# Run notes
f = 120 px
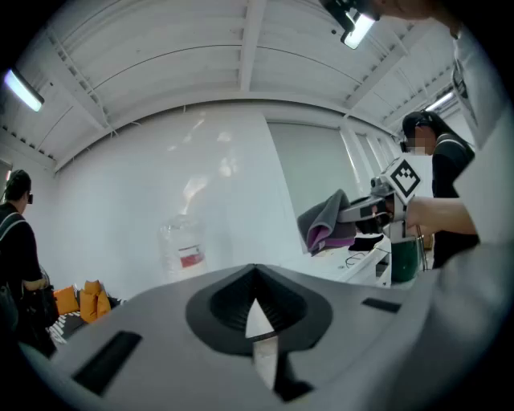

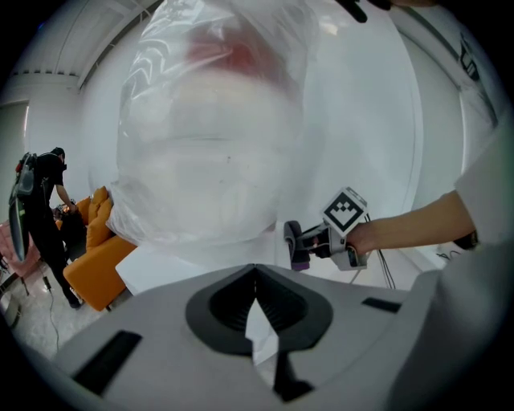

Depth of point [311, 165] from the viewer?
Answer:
Estimated at 43.8cm.
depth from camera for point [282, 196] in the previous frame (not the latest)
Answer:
Looks like 115.7cm.
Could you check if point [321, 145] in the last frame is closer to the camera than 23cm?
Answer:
no
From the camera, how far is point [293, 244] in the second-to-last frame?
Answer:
I'd say 108.2cm.
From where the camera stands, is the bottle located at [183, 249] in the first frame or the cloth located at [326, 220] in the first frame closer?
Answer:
Looks like the cloth.
